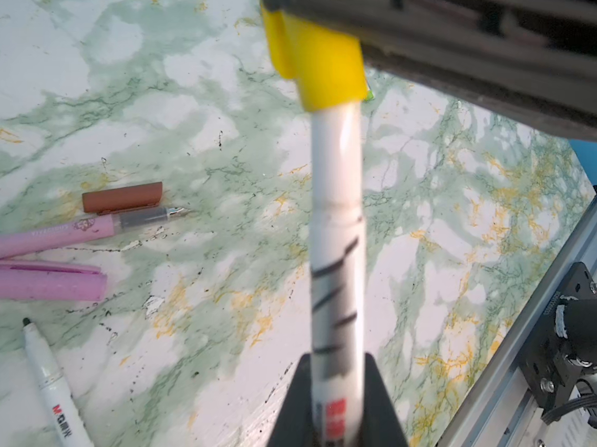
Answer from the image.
The estimated depth of the point at x=525, y=236 from the camera is sixteen inches.
The estimated depth of the point at x=268, y=293 from the camera is ten inches.
The estimated depth of the point at x=79, y=208 from the camera is nine inches.
The estimated depth of the point at x=183, y=107 from the camera is ten inches.
The estimated depth of the point at x=517, y=383 from the camera is fourteen inches.
Straight-line distance, the point at x=268, y=293 to the point at x=183, y=107: five inches.
